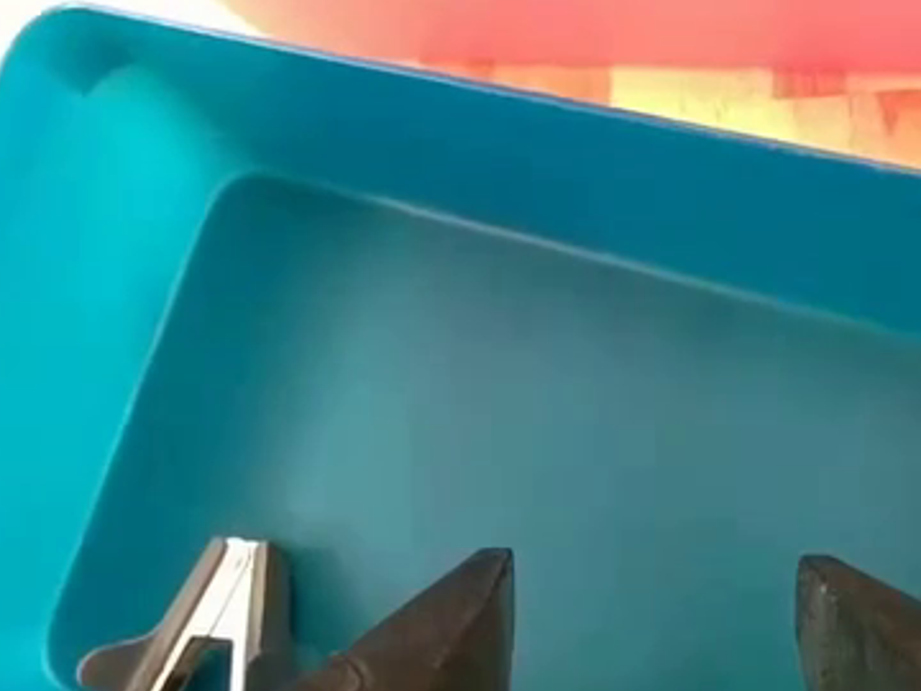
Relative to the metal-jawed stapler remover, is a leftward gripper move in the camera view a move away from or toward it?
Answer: toward
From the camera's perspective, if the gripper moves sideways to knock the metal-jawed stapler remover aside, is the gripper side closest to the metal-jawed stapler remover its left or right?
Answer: left
